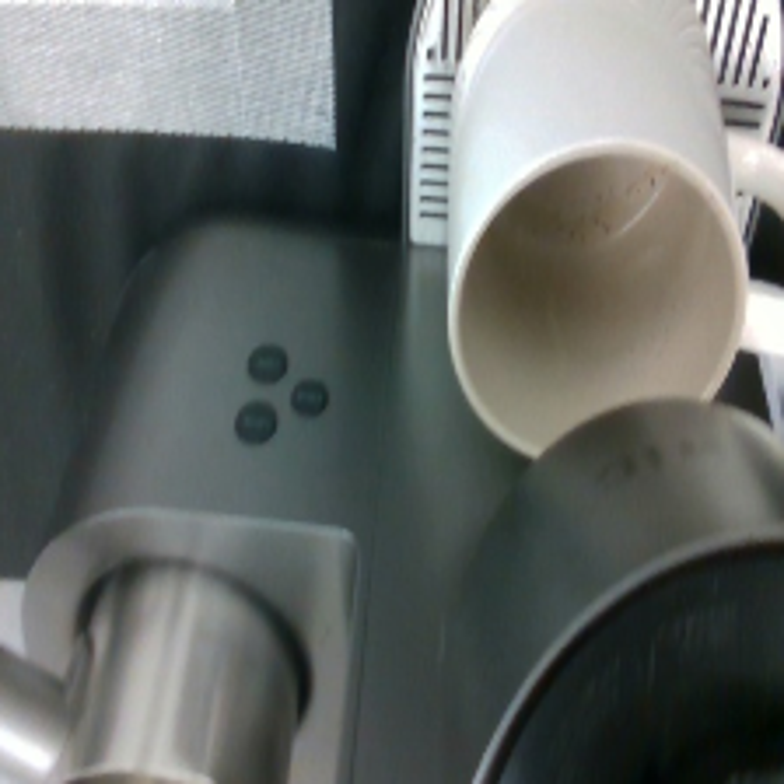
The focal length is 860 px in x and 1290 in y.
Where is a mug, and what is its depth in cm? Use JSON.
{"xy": [596, 253], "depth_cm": 36.1}
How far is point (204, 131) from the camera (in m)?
0.395
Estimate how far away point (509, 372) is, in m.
0.320
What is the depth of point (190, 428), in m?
0.330
